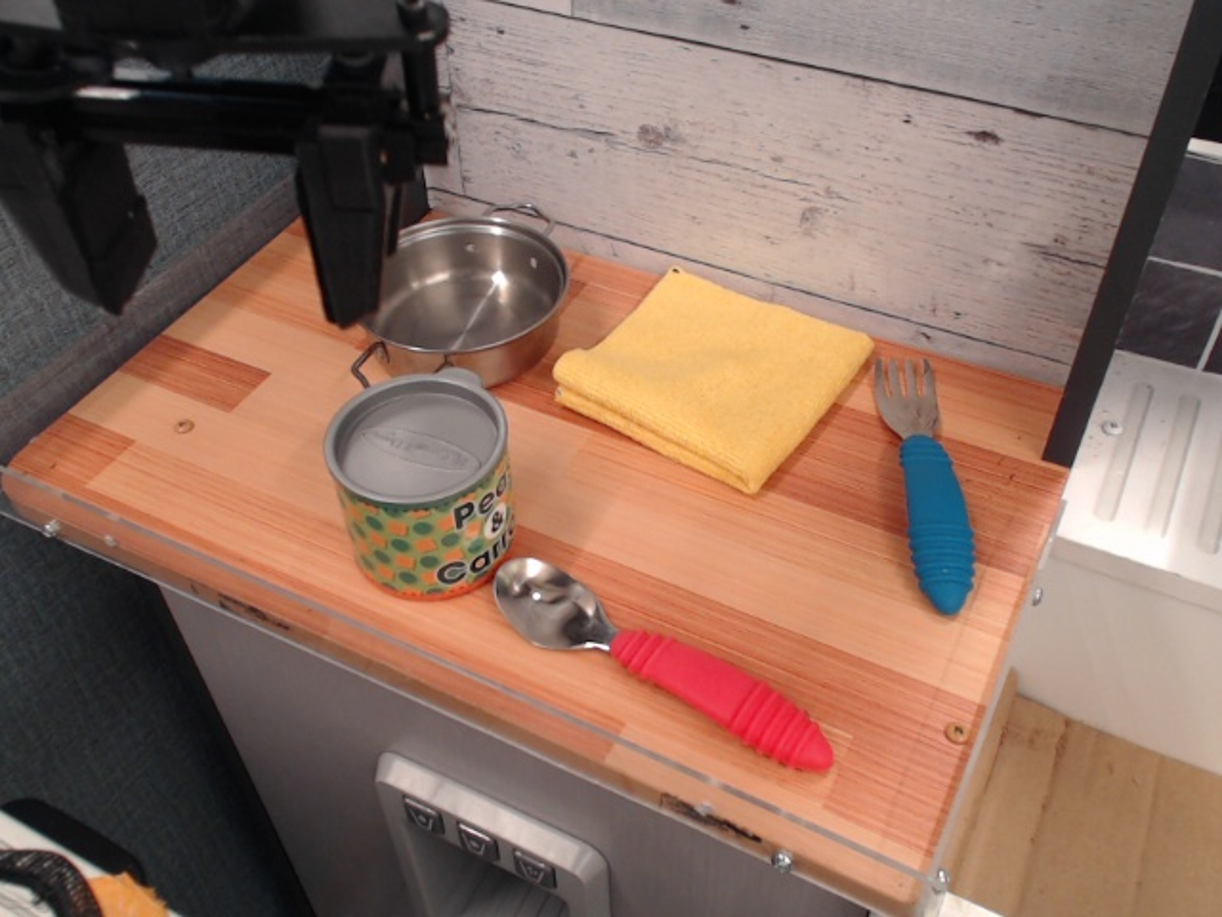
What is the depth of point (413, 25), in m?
0.201
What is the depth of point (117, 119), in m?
0.219
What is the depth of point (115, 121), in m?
0.220
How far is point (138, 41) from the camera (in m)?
0.197
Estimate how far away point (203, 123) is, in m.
0.218
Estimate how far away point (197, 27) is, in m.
0.196
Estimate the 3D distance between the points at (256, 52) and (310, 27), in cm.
1.0
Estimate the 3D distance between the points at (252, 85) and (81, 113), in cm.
3.2
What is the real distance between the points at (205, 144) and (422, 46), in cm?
5.1
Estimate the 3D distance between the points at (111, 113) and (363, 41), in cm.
5.5
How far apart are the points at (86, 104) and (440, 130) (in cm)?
6.6
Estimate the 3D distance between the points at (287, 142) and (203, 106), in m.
0.016
